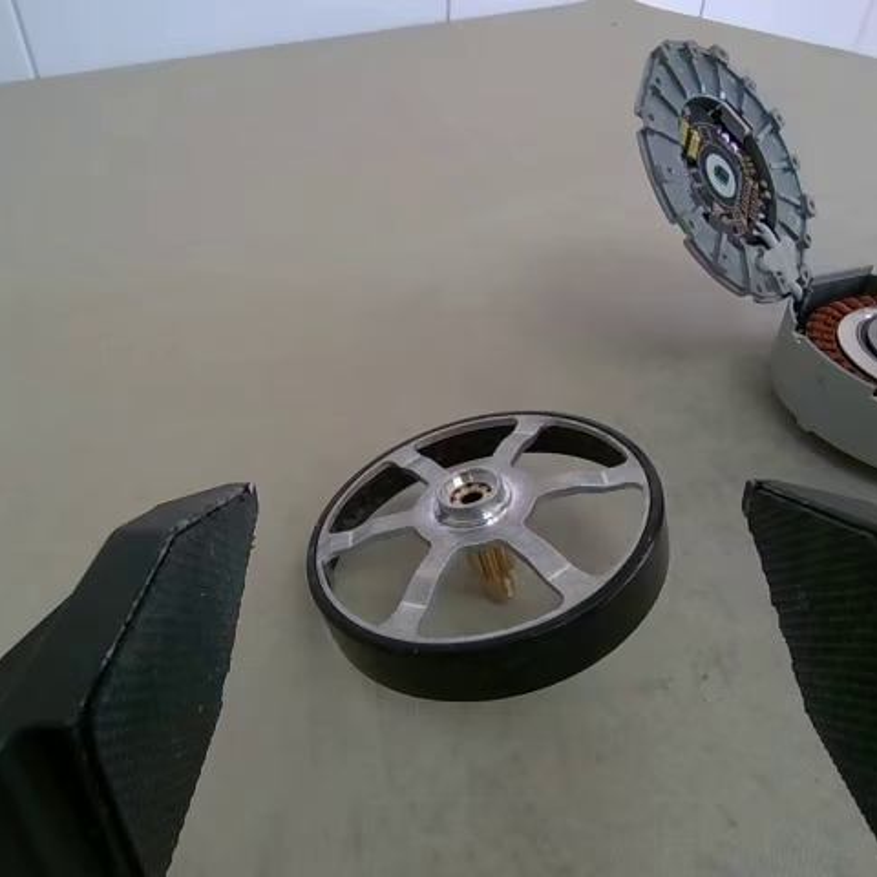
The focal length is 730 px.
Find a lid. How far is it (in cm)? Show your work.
Position in the image: (722, 169)
Edge pixels: (675, 42), (772, 300)
Size in the image = sqrt((772 - 675)^2 + (300 - 42)^2) = 276 px
Real size: about 8.6 cm
Distance = focal length * real size / size in the image = 730 * 8.6 / 276 = 22.7 cm
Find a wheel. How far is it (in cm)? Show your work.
Position in the image: (475, 503)
Edge pixels: (316, 600), (664, 513)
Size in the image = sqrt((664 - 316)^2 + (600 - 513)^2) = 359 px
Real size: about 7.6 cm
Distance = focal length * real size / size in the image = 730 * 7.6 / 359 = 15.5 cm
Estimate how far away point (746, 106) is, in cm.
22.5
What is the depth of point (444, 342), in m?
0.263
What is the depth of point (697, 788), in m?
0.141
